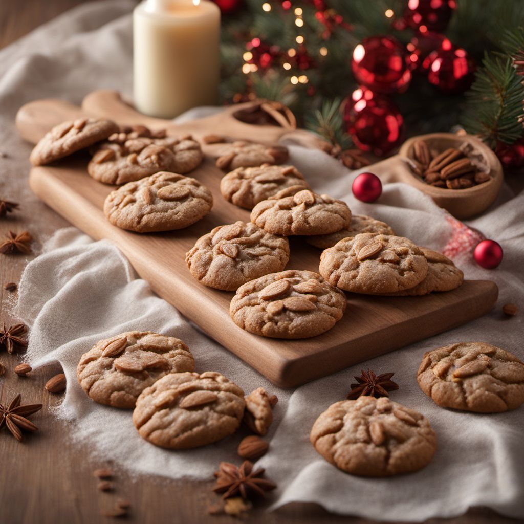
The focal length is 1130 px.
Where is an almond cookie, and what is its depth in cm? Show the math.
Pixel: (374, 437)
Opposite edges: (311, 431), (436, 444)
Apparent size = sqrt((436 - 311)^2 + (444 - 431)^2) = 126 px
Actual size ≈ 7.3 cm
Distance from the camera = focal length * actual size / apparent size = 1130 * 7.3 / 126 = 65.5 cm
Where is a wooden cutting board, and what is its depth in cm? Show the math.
Pixel: (211, 304)
Opposite edges: (17, 121), (406, 345)
Apparent size = sqrt((406 - 17)^2 + (345 - 121)^2) = 449 px
Actual size ≈ 31.1 cm
Distance from the camera = focal length * actual size / apparent size = 1130 * 31.1 / 449 = 78.3 cm
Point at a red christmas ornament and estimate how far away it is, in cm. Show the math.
Pixel: (373, 122)
Opposite edges: (353, 92), (391, 149)
Apparent size = sqrt((391 - 353)^2 + (149 - 92)^2) = 69 px
Actual size ≈ 6.1 cm
Distance from the camera = focal length * actual size / apparent size = 1130 * 6.1 / 69 = 99.9 cm
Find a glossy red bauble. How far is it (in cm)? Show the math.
Pixel: (381, 64)
Opposite edges: (357, 45), (407, 86)
Apparent size = sqrt((407 - 357)^2 + (86 - 45)^2) = 65 px
Actual size ≈ 5.6 cm
Distance from the camera = focal length * actual size / apparent size = 1130 * 5.6 / 65 = 97.4 cm
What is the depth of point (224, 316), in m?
0.741
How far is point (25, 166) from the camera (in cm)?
99.3
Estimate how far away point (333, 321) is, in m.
0.719
